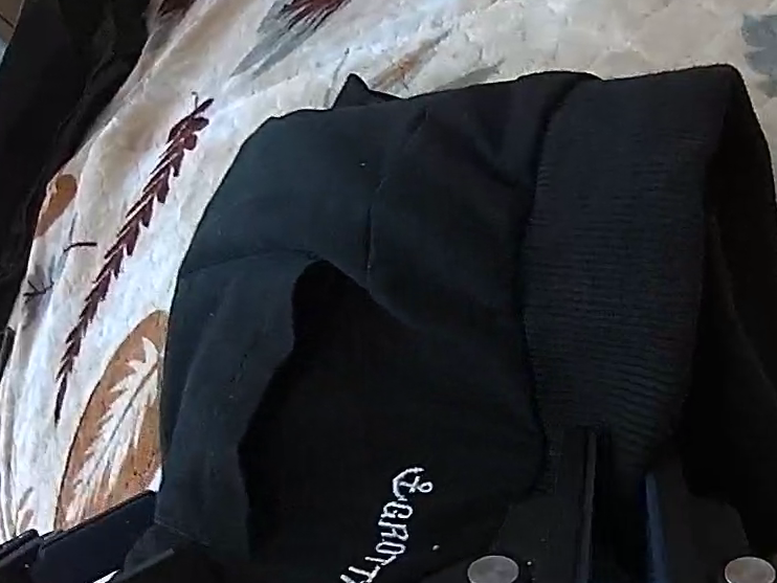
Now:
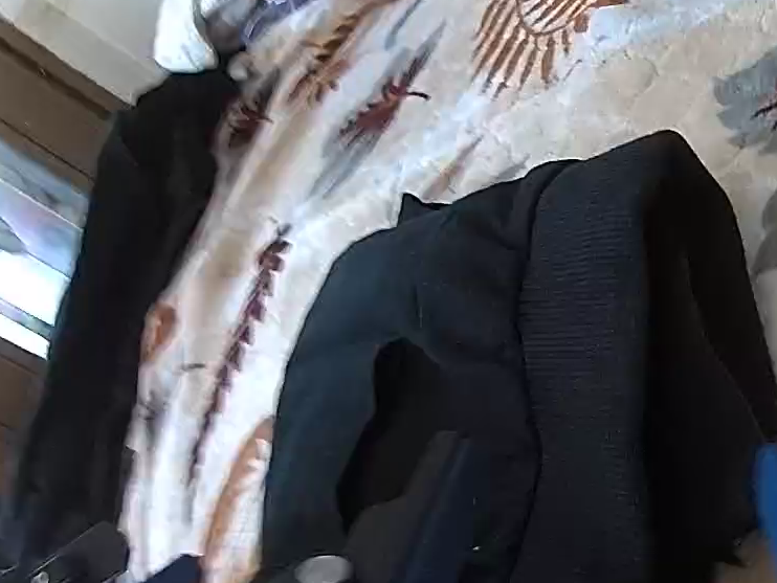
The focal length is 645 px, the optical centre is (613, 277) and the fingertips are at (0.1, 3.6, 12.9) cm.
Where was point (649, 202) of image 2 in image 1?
[709, 149]
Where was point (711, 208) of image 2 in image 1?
[755, 162]
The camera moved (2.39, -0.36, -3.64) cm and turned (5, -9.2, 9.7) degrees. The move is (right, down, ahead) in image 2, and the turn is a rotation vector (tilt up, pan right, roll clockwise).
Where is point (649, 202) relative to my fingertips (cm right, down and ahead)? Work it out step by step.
Same point in image 1: (709, 149)
Lens distortion: small
With the camera's turn undone = (709, 149) rotated by (-5, 9.2, -9.7) degrees = (797, 180)
Disparity in x = 797 − 649 = 148 px
Pixels from centre = 797 − 613 = 184 px
Depth = (focal length × move right − pixels from centre × move ahead) / disparity = (645 × 2.39 − 184 × (-3.64)) / 148 = (1541.55 − (-669.76)) / 148 = 2211.31 / 148 = 14.9 cm
Right of the camera = (x − centre x) × depth / focal length = (649 − 613) × 14.9 / 645 = 0.8 cm
Down from the camera = (y − centre y) × depth / focal length = (202 − 277) × 14.9 / 645 = -1.7 cm
Offset = (right, down, depth) − fingertips = (0.8, -1.7, 14.9) − (0.1, 3.6, 12.9) = (0.7, -5.3, 2.0) cm
Between the fingers? no
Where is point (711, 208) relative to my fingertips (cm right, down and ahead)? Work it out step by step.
Same point in image 1: (755, 162)
Lens distortion: small
With the camera's turn undone = (755, 162) rotated by (-5, 9.2, -9.7) degrees = (847, 183)
Disparity in x = 847 − 711 = 136 px
Pixels from centre = 847 − 613 = 234 px
Depth = (focal length × move right − pixels from centre × move ahead) / disparity = (645 × 2.39 − 234 × (-3.64)) / 136 = (1541.55 − (-851.76)) / 136 = 2393.31 / 136 = 17.6 cm
Right of the camera = (x − centre x) × depth / focal length = (711 − 613) × 17.6 / 645 = 2.7 cm
Down from the camera = (y − centre y) × depth / focal length = (208 − 277) × 17.6 / 645 = -1.9 cm
Offset = (right, down, depth) − fingertips = (2.7, -1.9, 17.6) − (0.1, 3.6, 12.9) = (2.6, -5.5, 4.7) cm
Between the fingers? no
